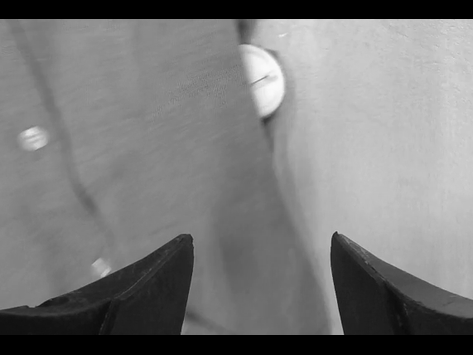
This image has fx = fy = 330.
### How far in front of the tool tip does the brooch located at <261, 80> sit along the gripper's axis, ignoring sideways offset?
11.8 cm.

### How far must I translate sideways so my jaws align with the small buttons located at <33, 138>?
Left by 13.6 cm.

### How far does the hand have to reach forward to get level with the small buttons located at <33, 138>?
7.0 cm.

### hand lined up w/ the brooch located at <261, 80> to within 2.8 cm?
Yes.

